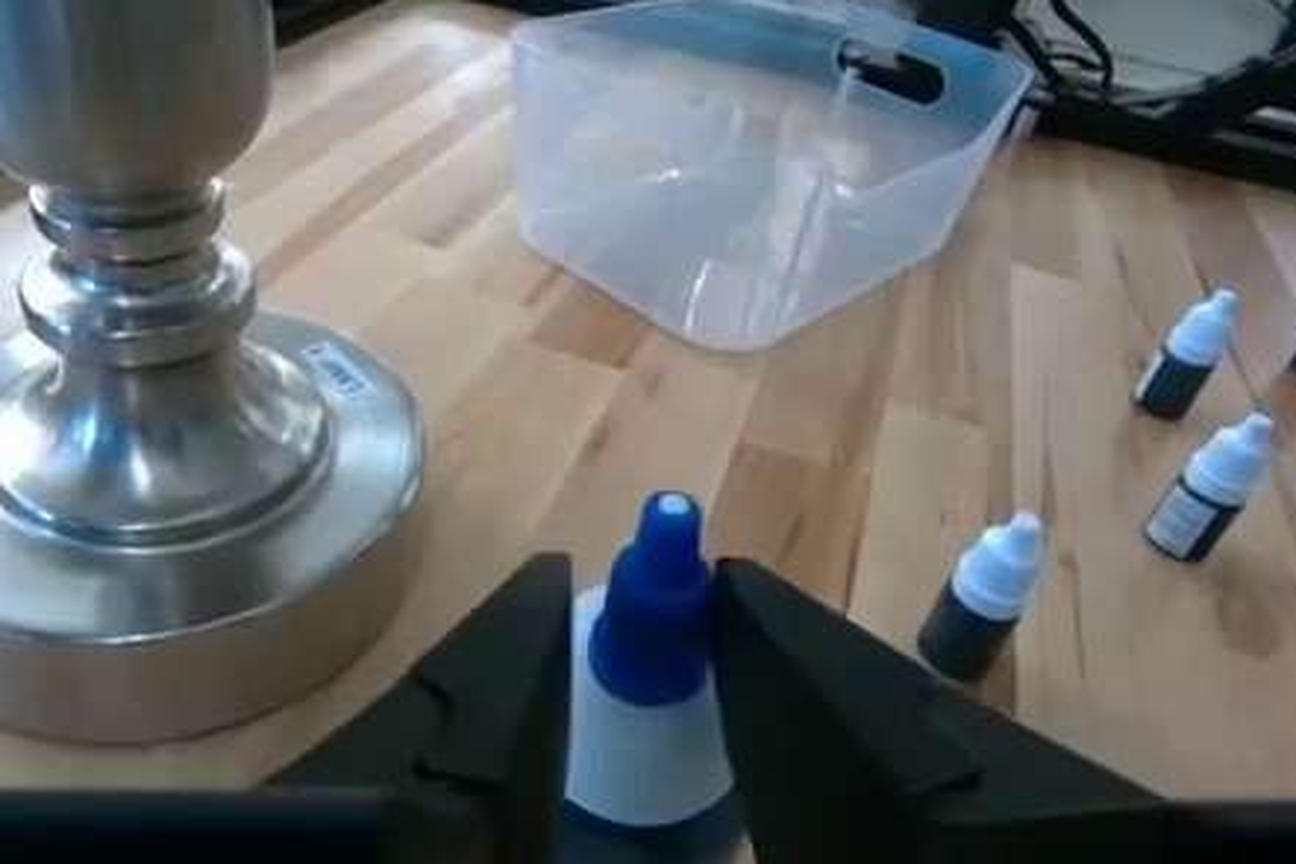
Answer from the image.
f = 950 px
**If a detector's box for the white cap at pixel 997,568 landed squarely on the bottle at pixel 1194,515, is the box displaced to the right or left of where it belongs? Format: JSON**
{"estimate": "right"}

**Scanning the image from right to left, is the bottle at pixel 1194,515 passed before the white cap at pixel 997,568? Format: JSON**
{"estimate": "yes"}

